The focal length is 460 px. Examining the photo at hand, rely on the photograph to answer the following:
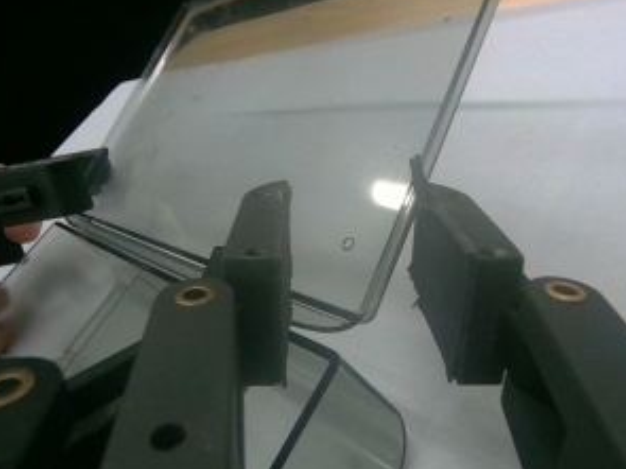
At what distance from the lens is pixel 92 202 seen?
209mm

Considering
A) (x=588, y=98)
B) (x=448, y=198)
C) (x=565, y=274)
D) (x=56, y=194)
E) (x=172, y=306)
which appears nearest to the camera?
(x=172, y=306)

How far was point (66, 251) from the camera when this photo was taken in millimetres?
214

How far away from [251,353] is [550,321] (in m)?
0.042

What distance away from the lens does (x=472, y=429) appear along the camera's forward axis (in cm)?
10.9

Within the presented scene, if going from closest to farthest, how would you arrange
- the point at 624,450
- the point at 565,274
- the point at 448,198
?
the point at 624,450, the point at 448,198, the point at 565,274

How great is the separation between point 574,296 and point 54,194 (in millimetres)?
201

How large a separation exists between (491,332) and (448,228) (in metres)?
0.017

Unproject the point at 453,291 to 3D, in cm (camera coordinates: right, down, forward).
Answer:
(2.2, 0.9, 7.2)

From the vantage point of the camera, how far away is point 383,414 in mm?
98

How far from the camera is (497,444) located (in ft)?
0.343

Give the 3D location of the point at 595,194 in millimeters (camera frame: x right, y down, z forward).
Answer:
(80, -11, 129)

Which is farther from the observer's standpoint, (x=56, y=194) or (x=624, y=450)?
(x=56, y=194)

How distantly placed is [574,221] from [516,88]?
6.8 centimetres

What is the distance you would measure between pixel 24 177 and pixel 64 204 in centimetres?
2.0

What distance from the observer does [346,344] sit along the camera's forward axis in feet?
0.470

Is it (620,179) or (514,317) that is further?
(620,179)

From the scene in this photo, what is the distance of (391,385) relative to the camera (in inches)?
5.01

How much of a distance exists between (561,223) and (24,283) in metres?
0.215

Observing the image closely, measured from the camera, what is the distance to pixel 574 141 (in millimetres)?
143

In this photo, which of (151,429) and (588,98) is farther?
(588,98)

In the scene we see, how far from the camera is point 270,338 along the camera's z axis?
0.229 feet

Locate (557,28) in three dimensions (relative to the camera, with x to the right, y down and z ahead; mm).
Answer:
(97, -82, 179)
